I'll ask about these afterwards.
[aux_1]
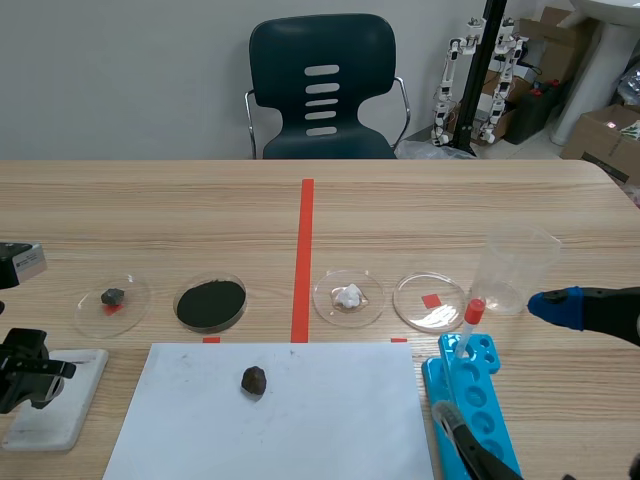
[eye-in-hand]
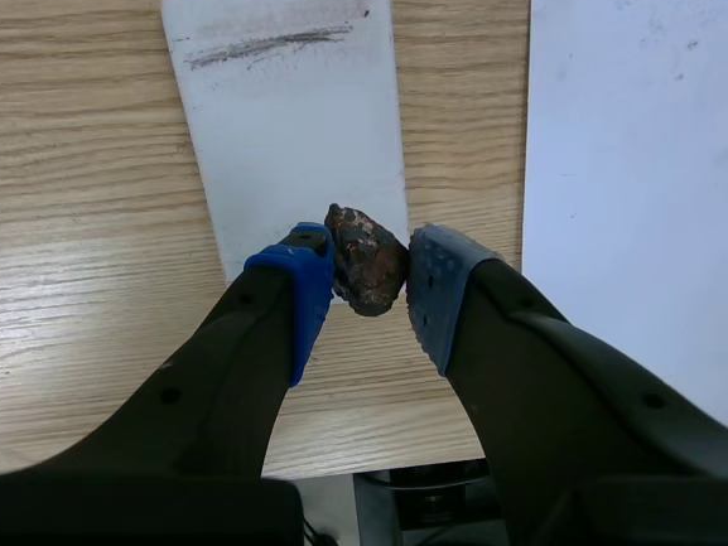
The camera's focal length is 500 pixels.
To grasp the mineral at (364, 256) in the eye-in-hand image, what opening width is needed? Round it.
2 cm

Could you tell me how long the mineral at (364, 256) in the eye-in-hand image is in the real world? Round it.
3 cm

